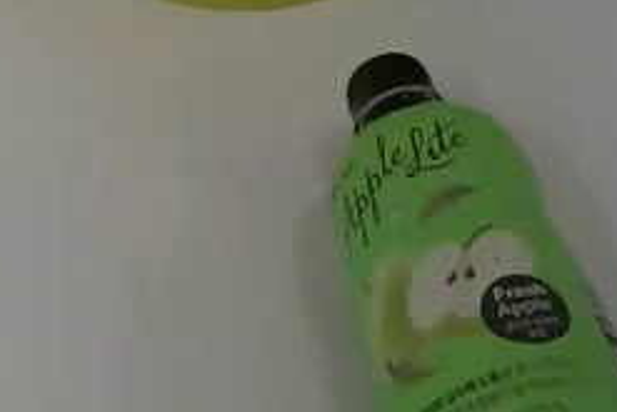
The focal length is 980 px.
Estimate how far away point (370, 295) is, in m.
0.276
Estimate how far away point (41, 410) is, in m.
0.306
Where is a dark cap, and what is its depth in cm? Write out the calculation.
Pixel: (380, 86)
Edges: (349, 101), (425, 70)
Apparent span = √((425 − 349)² + (101 − 70)²) = 82 px
Physical span ≈ 2.8 cm
Distance from the camera = focal length × physical span ÷ apparent span = 980 × 2.8 ÷ 82 = 33.5 cm
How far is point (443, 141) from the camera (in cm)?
28.7
